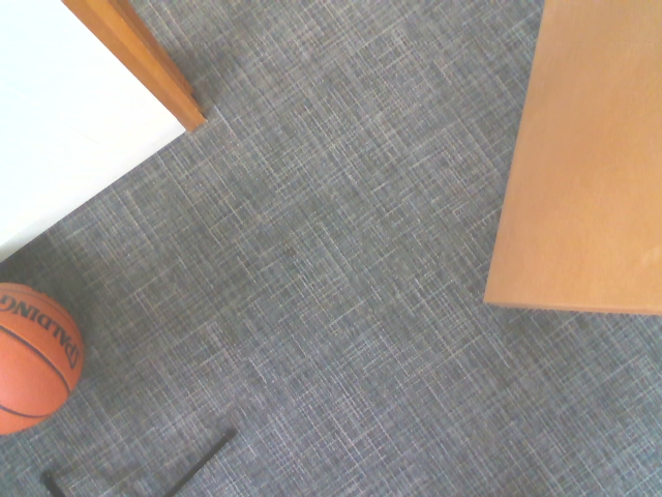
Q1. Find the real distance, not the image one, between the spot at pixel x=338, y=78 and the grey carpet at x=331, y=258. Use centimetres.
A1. 31.5

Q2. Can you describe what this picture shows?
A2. A grey woven-look floor is seen from above, with an orange basketball at the left, a white surface with a wooden edge at the upper left, a light wooden surface at the right, and dark gripper tips at the bottom.

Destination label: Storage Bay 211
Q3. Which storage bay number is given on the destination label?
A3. The label gives storage bay 211.

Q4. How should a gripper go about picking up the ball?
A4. Hold it gently but firmly on opposite sides so it doesn't roll away, provided the gripper opens wide enough.

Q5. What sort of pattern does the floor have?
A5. A woven, crosshatched pattern of fine lines

